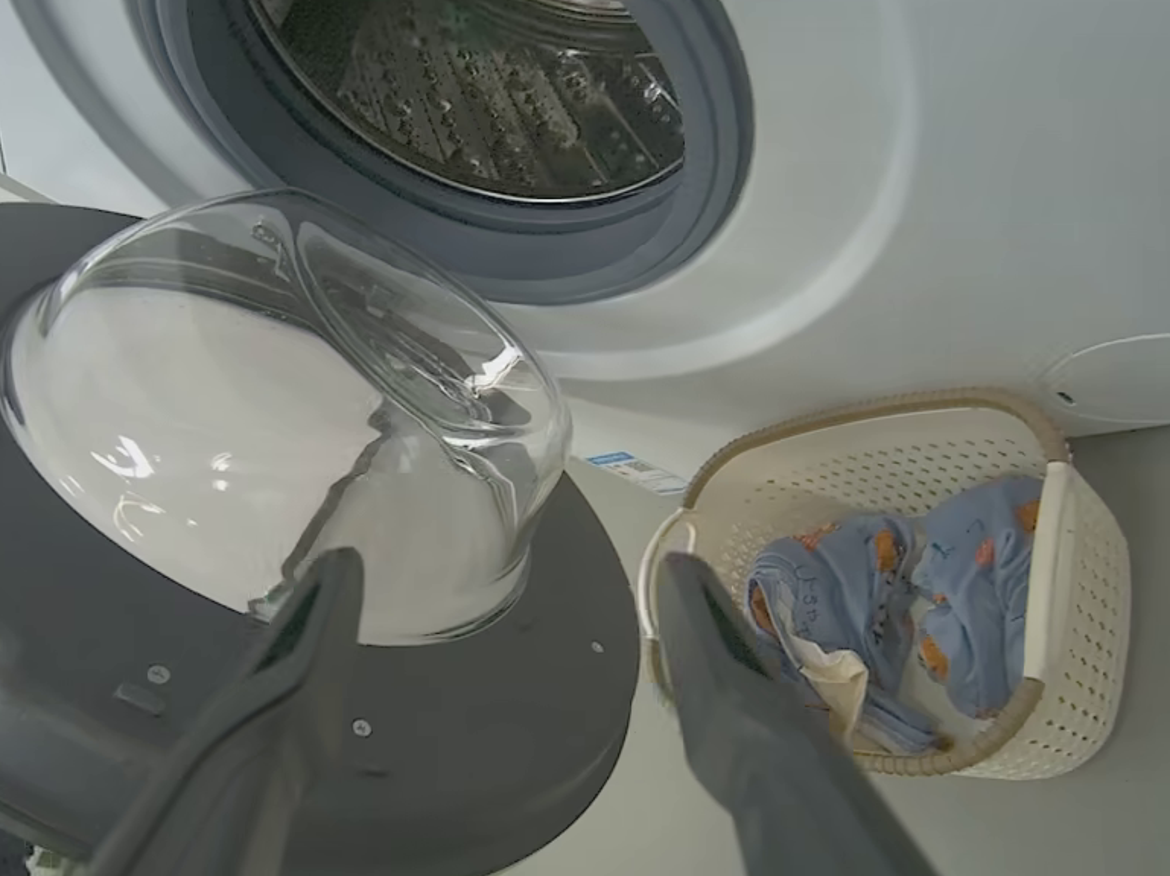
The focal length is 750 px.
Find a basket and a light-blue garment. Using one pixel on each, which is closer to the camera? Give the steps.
Basket: pixel (884, 457), depth ~ 51.9 cm
Light-blue garment: pixel (971, 575), depth ~ 41.1 cm
Compare the depths: 41.1 < 51.9
Closer to the camera: light-blue garment
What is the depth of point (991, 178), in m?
0.295
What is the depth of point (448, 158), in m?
0.551
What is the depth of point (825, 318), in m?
0.421
